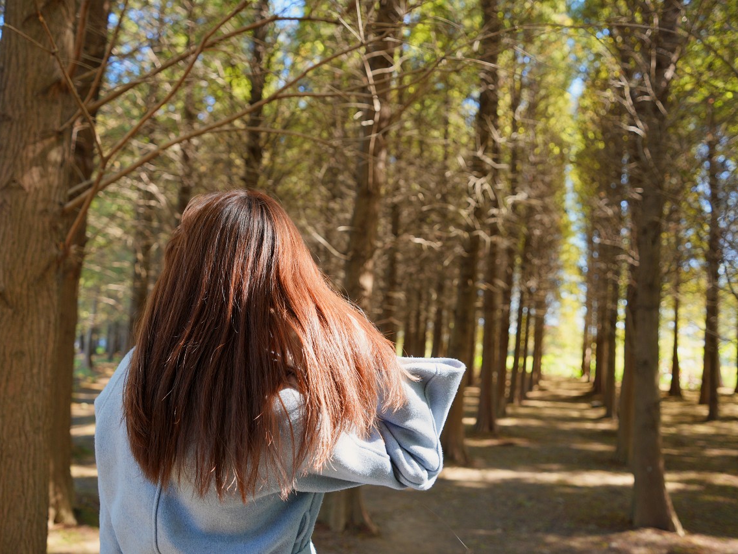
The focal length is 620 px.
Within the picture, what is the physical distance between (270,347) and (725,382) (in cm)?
3792

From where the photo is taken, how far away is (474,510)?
30.4ft

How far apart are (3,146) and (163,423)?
7.35 ft

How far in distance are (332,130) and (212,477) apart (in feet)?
25.1

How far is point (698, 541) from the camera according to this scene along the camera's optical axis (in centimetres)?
742

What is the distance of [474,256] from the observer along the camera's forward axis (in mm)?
12010

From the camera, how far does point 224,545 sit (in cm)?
125

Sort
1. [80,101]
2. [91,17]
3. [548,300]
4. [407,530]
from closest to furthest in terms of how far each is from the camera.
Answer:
[80,101]
[91,17]
[407,530]
[548,300]

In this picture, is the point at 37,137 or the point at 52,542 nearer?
the point at 37,137

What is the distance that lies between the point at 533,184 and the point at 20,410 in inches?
573

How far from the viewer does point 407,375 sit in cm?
133

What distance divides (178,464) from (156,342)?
254 millimetres

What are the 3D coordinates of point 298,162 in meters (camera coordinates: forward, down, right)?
(9.71, -1.80, -1.12)

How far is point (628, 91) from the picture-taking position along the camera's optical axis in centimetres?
747

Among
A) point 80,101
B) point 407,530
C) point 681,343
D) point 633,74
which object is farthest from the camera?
point 681,343

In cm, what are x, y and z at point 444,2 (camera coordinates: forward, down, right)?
(874, -388, 107)

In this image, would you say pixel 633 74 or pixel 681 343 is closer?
pixel 633 74

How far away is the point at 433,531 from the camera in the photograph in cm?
821

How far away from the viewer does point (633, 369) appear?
11710mm

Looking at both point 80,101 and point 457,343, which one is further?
point 457,343

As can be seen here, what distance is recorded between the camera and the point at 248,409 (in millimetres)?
1172

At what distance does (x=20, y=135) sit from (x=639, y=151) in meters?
7.20

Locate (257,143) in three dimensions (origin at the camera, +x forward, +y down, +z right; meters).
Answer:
(9.39, -2.03, -1.71)
